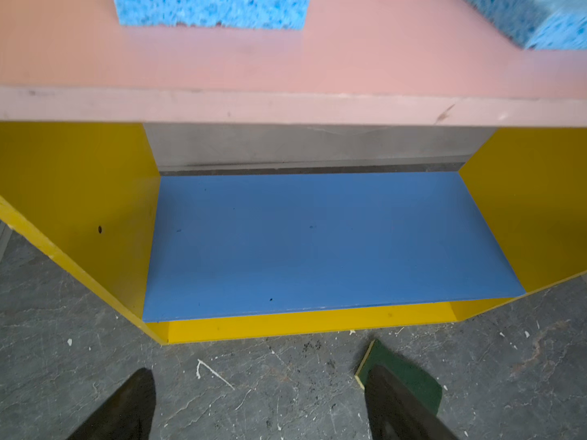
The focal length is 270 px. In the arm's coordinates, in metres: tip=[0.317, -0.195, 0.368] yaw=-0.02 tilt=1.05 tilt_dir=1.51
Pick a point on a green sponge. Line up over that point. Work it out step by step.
Green sponge: pixel (420, 383)
Where the gripper would land: (242, 414)
Error right in the image ≈ 0.262 m
Error up in the image ≈ 0.034 m
Image right, in the arm's axes = (cos(yaw), sin(yaw)) = (cos(-0.02), sin(-0.02)) = (1.000, -0.020)
Image up, in the arm's axes = (-sin(yaw), cos(yaw)) = (0.020, 1.000)
Move = error right × image right + error up × image up = 0.262 × (1.000, -0.020) + 0.034 × (0.020, 1.000) = (0.263, 0.029) m
Target = tip + move = (0.317, -0.195) + (0.263, 0.029) = (0.580, -0.166) m
Length of the move = √(0.263² + 0.029²) = 0.265 m
Already lined up (within 0.02 m)? 0.265 ≥ 0.02, so no
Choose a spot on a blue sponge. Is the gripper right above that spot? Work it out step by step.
Blue sponge: pixel (230, 17)
Where the gripper would land: (242, 414)
Error right in the image ≈ -0.015 m
Error up in the image ≈ 0.121 m
Image right, in the arm's axes = (cos(yaw), sin(yaw)) = (cos(-0.02), sin(-0.02)) = (1.000, -0.020)
Image up, in the arm's axes = (-sin(yaw), cos(yaw)) = (0.020, 1.000)
Move = error right × image right + error up × image up = -0.015 × (1.000, -0.020) + 0.121 × (0.020, 1.000) = (-0.013, 0.121) m
Target = tip + move = (0.317, -0.195) + (-0.013, 0.121) = (0.304, -0.074) m
Length of the move = √((-0.013)² + 0.121²) = 0.122 m
Lined up (within 0.02 m)? 0.122 ≥ 0.02, so no
